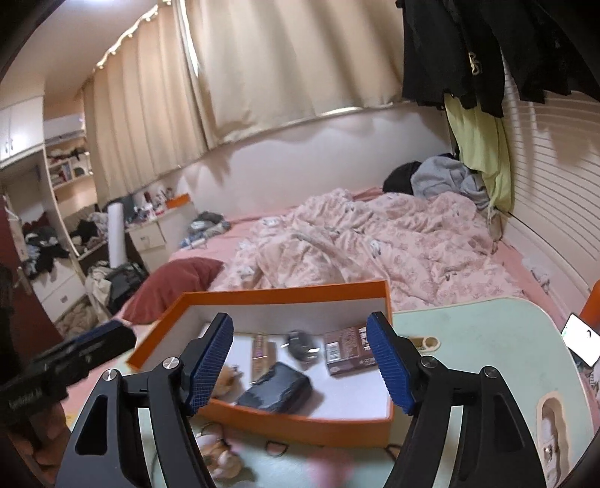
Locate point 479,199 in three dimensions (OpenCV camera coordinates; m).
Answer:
(0.803, -0.248, 0.767)

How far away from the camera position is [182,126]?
4.282 ft

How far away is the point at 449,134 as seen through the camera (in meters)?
1.034

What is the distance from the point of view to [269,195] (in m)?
1.518

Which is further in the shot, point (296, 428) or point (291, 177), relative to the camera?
point (291, 177)

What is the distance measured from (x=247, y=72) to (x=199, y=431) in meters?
1.644

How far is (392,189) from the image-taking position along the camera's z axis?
1166 millimetres

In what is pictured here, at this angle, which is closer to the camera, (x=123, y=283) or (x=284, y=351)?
(x=284, y=351)

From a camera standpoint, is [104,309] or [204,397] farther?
[104,309]

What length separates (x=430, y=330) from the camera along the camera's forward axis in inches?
8.04

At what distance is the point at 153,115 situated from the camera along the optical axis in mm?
1288

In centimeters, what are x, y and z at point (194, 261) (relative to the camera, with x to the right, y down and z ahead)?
(-46.7, 2.6, 96.0)

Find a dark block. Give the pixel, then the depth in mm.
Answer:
(277, 386), 165 mm

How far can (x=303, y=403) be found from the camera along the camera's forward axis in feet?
0.552

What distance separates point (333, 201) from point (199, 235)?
0.996 m

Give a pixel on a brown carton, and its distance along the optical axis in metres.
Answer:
(348, 351), 0.190 metres

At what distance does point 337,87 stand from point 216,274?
3.931 feet

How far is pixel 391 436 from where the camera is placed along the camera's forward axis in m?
0.123

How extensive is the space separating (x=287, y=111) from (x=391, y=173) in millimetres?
717
